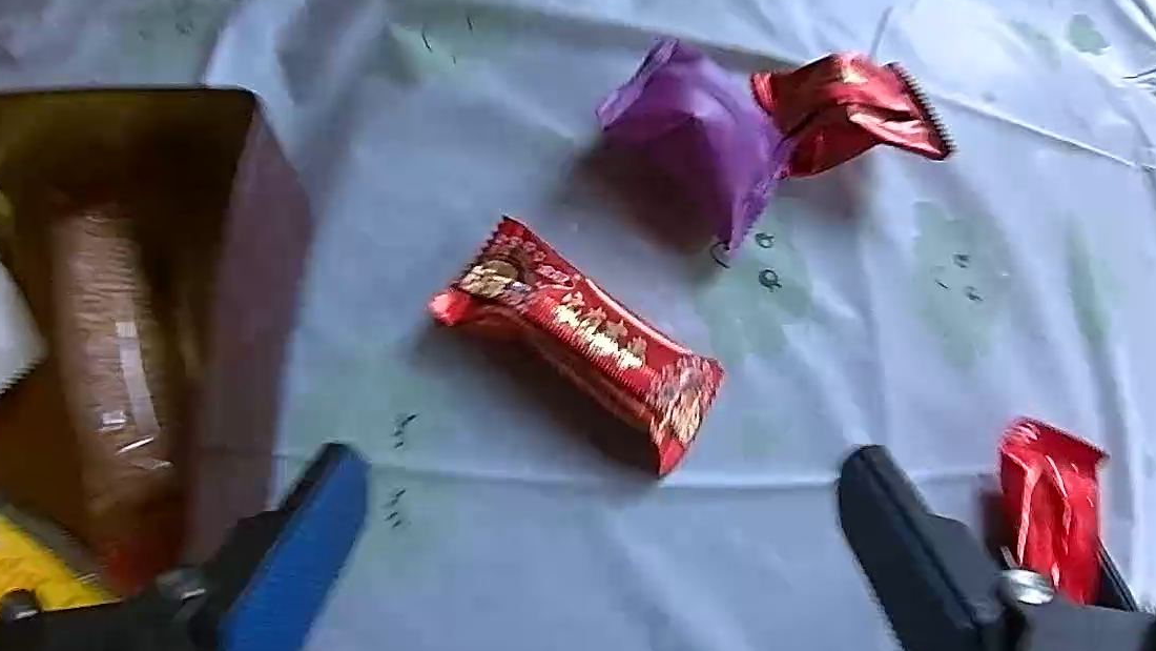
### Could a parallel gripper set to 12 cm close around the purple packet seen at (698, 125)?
Yes.

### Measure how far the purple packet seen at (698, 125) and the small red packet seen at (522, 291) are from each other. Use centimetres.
About 7.3 cm.

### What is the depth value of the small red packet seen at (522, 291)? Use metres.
About 0.174 m.

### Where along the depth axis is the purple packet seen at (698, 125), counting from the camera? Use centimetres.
About 19.1 cm.

